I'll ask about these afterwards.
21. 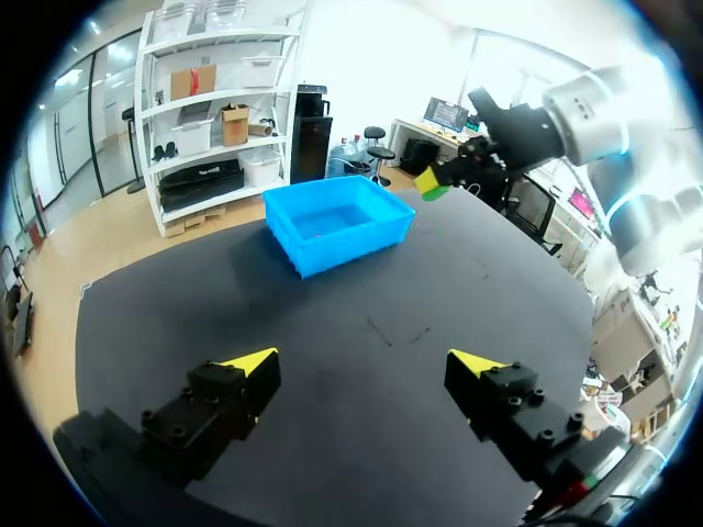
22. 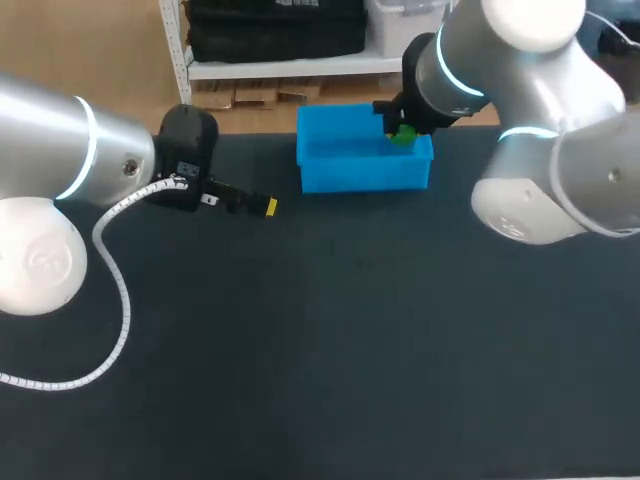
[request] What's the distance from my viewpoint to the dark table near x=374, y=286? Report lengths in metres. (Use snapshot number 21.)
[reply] 0.35
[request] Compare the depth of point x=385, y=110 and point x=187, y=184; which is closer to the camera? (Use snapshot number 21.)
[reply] point x=187, y=184
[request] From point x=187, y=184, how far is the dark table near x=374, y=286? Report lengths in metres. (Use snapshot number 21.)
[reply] 1.70
